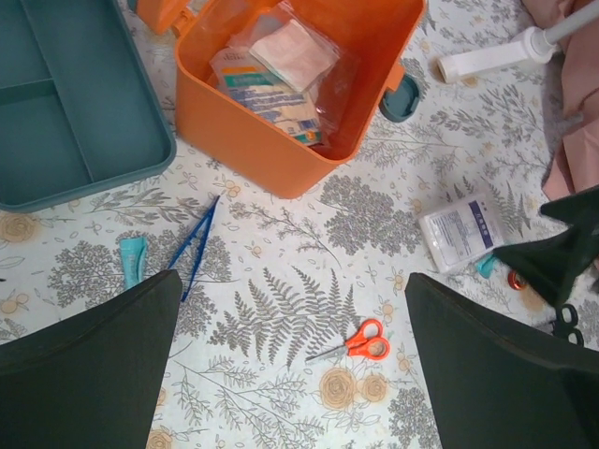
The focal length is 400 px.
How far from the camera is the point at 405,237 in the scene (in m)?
0.464

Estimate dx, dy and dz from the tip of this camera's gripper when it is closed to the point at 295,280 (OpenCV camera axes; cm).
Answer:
(-0.2, 3.6, 26.1)

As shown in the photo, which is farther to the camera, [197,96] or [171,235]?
[171,235]

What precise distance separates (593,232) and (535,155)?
0.316 meters

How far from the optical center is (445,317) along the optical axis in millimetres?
110

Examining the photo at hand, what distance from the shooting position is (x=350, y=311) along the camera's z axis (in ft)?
1.383

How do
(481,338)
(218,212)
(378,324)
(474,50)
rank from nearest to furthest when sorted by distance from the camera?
(481,338), (218,212), (378,324), (474,50)

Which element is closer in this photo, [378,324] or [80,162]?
[80,162]

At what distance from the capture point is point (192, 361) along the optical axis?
0.361 metres

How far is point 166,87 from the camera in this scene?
413mm

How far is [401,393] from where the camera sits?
420 mm

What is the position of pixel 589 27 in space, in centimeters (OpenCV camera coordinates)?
(40.4, -27.5, 55.7)

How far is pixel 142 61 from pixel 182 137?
9.7 centimetres

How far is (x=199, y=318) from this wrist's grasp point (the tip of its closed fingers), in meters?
0.249

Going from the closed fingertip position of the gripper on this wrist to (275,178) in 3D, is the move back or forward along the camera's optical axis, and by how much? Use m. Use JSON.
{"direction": "forward", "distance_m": 0.227}

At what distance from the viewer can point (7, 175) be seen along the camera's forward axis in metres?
0.344

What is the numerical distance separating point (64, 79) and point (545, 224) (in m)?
0.594

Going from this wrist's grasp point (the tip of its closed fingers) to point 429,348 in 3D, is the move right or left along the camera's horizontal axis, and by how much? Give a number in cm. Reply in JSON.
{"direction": "right", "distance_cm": 4.2}

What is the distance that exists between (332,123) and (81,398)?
1.265ft

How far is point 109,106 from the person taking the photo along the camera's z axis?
386 millimetres

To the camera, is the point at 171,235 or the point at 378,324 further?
the point at 378,324

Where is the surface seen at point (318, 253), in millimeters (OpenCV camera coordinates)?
(20, 31, 424)

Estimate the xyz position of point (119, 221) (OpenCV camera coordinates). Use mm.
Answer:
(-165, -3, 368)

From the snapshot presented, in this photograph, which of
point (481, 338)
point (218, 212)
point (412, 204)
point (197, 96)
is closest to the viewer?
point (481, 338)

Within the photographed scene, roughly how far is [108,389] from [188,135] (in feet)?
1.052

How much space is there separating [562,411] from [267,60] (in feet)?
1.287

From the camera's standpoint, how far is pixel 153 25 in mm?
259
